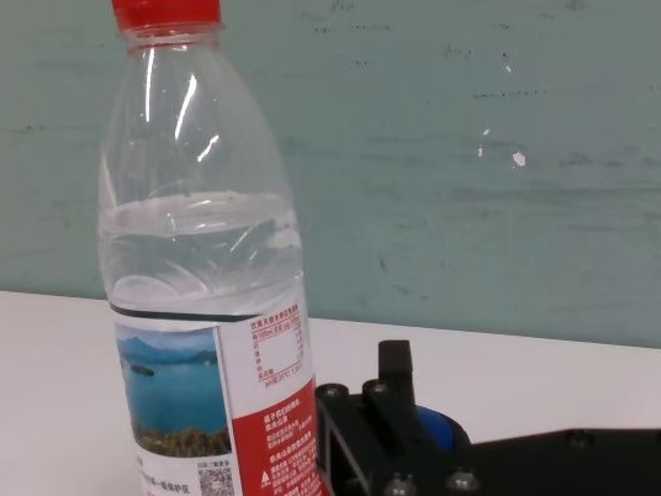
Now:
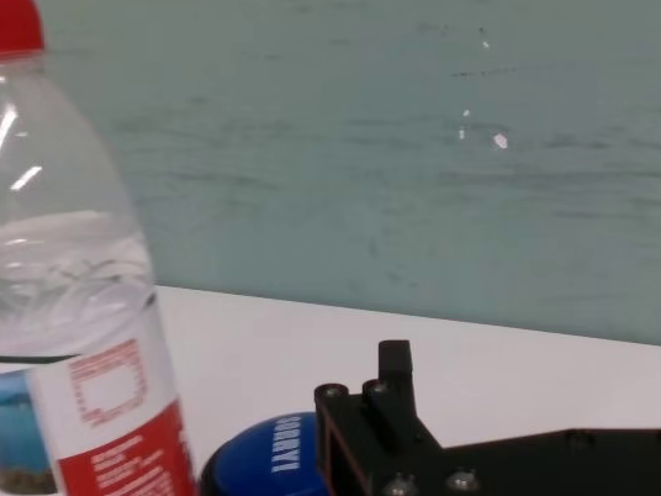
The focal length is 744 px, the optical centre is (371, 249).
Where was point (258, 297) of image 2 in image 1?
hidden
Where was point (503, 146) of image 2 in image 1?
[521, 163]
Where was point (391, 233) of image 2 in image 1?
[403, 249]
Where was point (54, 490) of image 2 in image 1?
[228, 450]
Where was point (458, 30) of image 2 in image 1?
[480, 56]
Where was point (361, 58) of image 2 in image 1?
[382, 81]
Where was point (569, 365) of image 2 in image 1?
[590, 366]
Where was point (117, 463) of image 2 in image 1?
[283, 424]
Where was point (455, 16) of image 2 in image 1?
[478, 43]
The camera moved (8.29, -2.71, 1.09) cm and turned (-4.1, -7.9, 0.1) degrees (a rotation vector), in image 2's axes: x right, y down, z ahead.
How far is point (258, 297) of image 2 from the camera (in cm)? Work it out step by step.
In image 1: hidden, so can't triangulate
Estimated depth ≈ 60.8 cm
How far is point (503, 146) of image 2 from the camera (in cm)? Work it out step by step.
In image 1: (521, 163)
Lens distortion: small
Without the rotation = (521, 163) rotated by (4.1, 7.9, -0.1) degrees = (634, 104)
Disparity in x = 634 - 503 = 131 px
Pixels from centre = 634 - 371 = 263 px
Depth = (focal length · move right - pixels from centre · move ahead) / disparity = (744 · 8.29 - 263 · 1.09) / 131 = (6167.76 - 286.67) / 131 = 5881.09 / 131 = 44.9 cm
